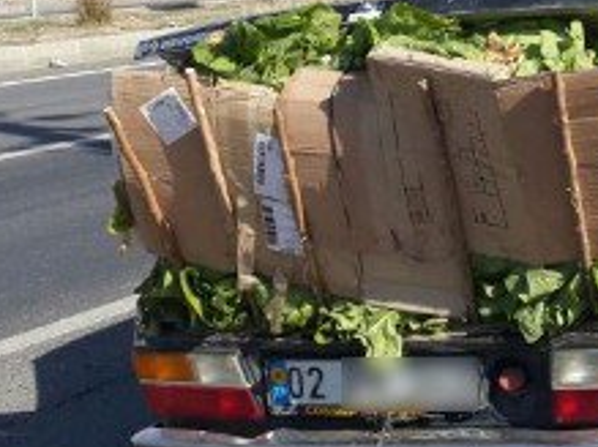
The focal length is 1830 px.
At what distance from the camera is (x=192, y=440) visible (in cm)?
488

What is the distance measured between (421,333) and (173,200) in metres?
0.77

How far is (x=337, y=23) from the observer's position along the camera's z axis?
16.6ft

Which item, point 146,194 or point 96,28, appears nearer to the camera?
point 146,194

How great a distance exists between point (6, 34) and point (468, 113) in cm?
2654

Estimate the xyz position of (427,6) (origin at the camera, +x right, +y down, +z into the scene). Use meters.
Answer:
(0.36, -0.61, 5.11)

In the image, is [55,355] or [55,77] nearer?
[55,355]

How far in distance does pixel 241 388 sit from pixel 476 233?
0.80 meters

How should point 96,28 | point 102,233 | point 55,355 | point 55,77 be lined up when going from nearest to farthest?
point 55,355 → point 102,233 → point 55,77 → point 96,28

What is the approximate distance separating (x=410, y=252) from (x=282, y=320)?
411 millimetres

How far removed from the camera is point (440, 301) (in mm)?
4586

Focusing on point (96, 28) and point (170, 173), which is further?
point (96, 28)

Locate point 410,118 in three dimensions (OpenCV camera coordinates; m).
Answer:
(0.28, -0.26, 4.49)

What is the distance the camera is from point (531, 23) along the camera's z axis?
4.91 m

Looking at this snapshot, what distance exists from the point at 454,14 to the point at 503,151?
807 mm

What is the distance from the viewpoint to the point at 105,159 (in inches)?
577

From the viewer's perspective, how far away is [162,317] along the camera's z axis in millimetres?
5005

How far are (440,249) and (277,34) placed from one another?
0.87 m

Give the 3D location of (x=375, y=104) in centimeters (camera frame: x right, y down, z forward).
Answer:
(19, -30, 455)

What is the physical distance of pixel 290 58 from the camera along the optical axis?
16.1ft

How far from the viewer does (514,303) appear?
14.6 ft

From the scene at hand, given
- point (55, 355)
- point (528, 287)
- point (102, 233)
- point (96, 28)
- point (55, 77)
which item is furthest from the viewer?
point (96, 28)

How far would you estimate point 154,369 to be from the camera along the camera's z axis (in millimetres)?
4982
